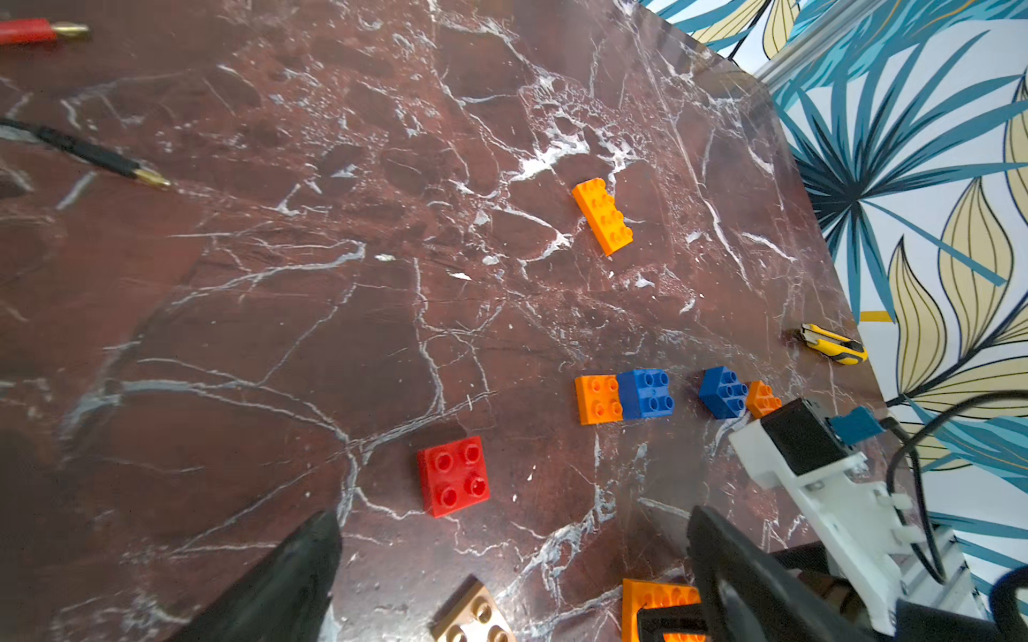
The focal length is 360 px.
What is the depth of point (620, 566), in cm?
24.2
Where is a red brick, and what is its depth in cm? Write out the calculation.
Location: (453, 475)
Edge pixels: (421, 484), (486, 471)
Size in the image = sqrt((486 - 421)**2 + (484 - 471)**2) = 66 px
Real size ~ 3.5 cm
Depth = focal length * real size / size in the image = 360 * 3.5 / 66 = 19.1 cm
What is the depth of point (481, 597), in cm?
18.9
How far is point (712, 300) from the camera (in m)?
0.383
